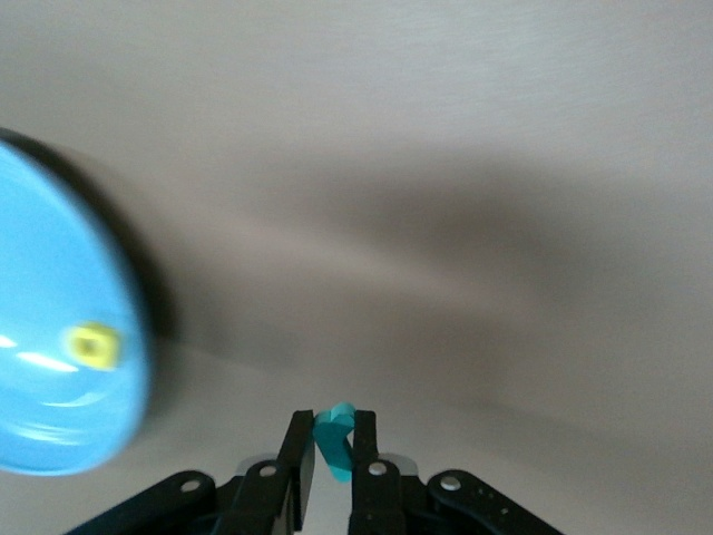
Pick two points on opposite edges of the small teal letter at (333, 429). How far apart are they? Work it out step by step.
Real size ≈ 2.3 cm
Edge pixels: (331, 471), (335, 405)
Apparent size = √((335 − 331)² + (471 − 405)²) = 66 px
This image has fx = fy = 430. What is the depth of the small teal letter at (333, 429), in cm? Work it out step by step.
Distance = focal length × real size ÷ apparent size = 430 × 2.3 ÷ 66 = 15.0 cm
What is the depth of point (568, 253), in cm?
16.7
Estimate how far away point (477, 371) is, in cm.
19.3
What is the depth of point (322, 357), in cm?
20.9
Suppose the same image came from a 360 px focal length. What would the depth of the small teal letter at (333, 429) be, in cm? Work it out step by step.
Distance = focal length × real size ÷ apparent size = 360 × 2.3 ÷ 66 = 12.5 cm
